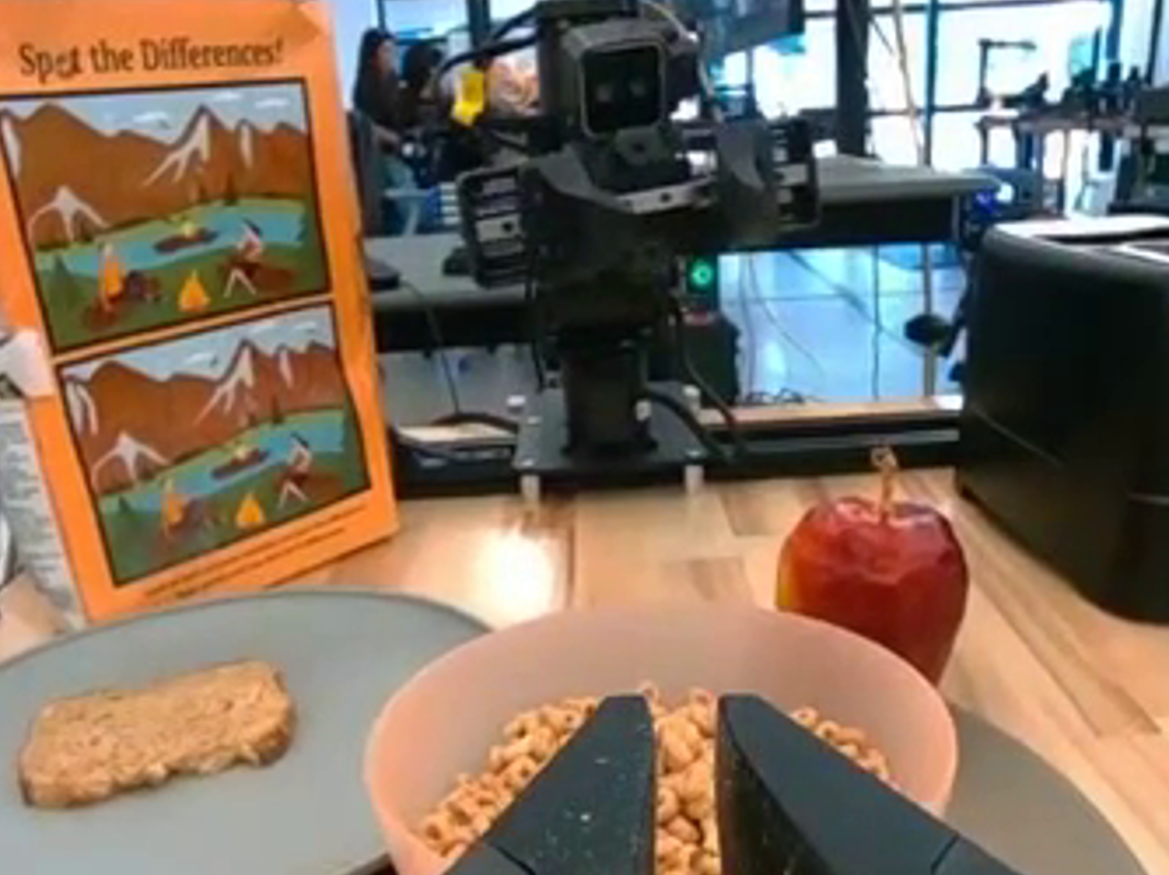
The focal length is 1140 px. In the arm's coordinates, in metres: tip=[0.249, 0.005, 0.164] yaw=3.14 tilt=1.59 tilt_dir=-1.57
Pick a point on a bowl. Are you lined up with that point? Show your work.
Bowl: at (792, 659)
Where the gripper would land if lowered straight down: below the picture
Error right in the picture ≈ 0.057 m
Error up in the picture ≈ 0.269 m
Picture right, in the arm's axes = (cos(yaw), sin(yaw)) = (cos(3.14), sin(3.14)) = (-1.000, 0.002)
Picture up, in the arm's axes = (-sin(yaw), cos(yaw)) = (-0.002, -1.000)
Move = error right × picture right + error up × picture up = 0.057 × (-1.000, 0.002) + 0.269 × (-0.002, -1.000) = (-0.058, -0.269) m
New position = tip + move = (0.249, 0.005) + (-0.058, -0.269) = (0.191, -0.264) m
Distance to move = √((-0.058)² + (-0.269)²) = 0.275 m
Lined up (within 0.02 m)? 0.275 ≥ 0.02, so no
